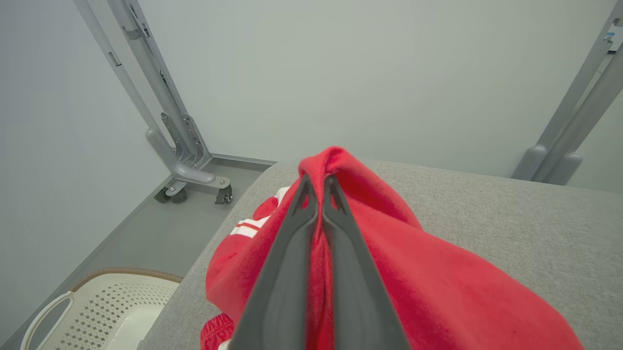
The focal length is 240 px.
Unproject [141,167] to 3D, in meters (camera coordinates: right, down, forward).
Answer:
(-0.505, 0.006, 0.693)

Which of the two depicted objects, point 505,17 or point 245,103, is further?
point 245,103

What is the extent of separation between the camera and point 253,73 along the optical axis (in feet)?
2.029

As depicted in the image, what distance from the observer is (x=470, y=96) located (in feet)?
1.629

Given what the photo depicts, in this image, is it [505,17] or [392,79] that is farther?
[392,79]

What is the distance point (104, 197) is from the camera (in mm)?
609

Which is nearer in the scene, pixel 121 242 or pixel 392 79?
pixel 392 79

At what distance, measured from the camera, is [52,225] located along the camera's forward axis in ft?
1.659

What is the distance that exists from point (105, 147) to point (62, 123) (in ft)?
0.353

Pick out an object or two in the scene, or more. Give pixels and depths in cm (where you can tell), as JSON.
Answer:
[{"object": "garment", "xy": [413, 271]}, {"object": "white perforated basket", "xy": [97, 311], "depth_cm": 49.6}]

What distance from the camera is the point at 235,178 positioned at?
0.878 meters

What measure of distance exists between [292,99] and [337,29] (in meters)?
0.206

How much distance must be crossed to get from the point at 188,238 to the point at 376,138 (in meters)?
0.633

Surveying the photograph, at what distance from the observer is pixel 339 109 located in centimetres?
61.2

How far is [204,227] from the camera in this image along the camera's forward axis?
745 millimetres

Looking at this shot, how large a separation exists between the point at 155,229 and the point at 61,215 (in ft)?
0.871

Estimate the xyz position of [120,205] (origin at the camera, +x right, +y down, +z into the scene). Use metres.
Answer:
(-0.535, 0.112, 0.650)

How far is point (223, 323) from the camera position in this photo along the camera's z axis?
18.0 cm
